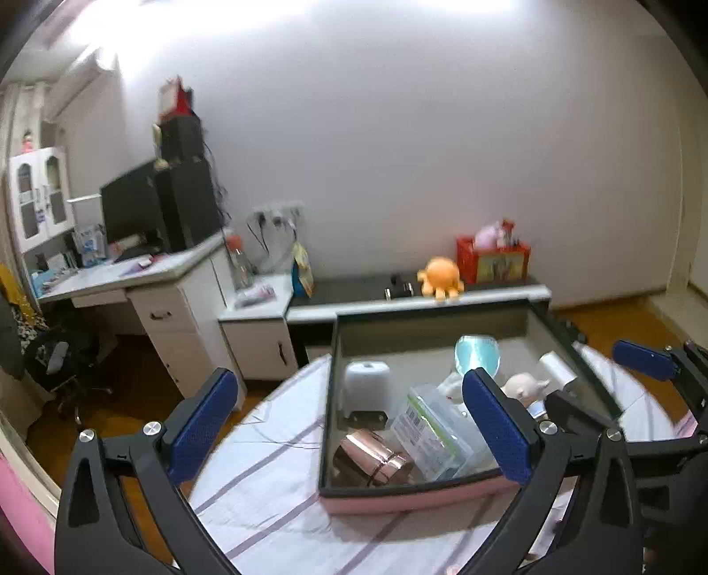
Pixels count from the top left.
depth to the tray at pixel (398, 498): 14.7 cm
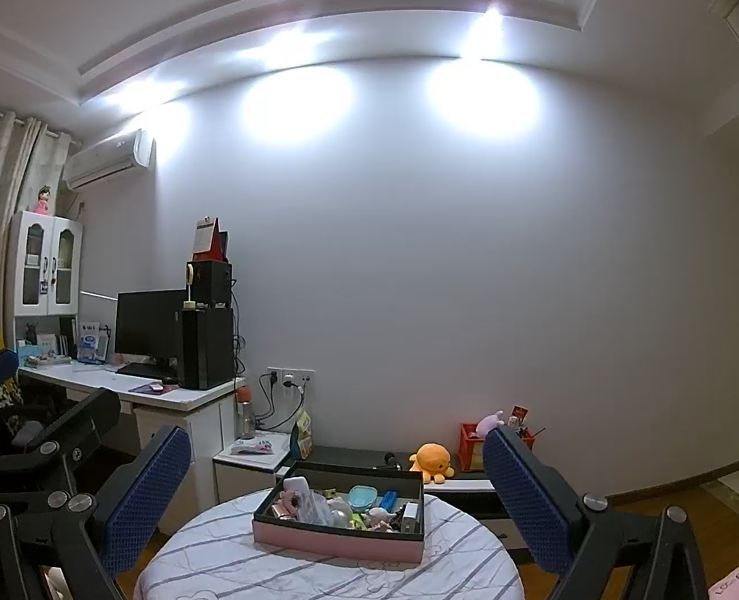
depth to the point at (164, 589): 28.6 cm
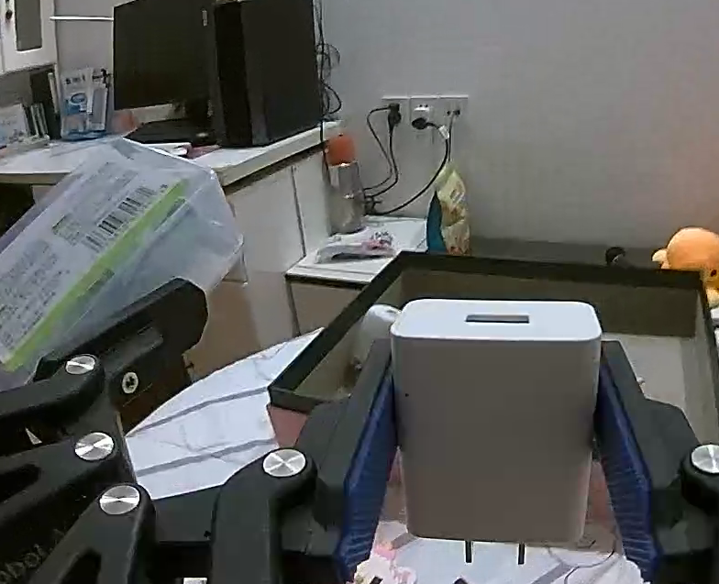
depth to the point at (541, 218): 141.2 cm
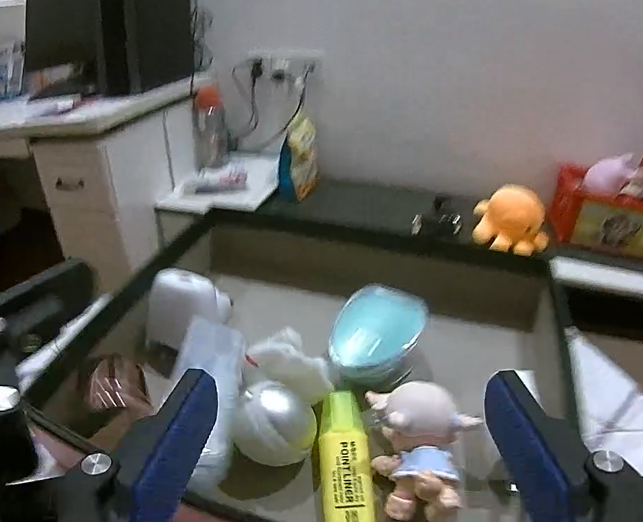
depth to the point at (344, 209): 115.0 cm
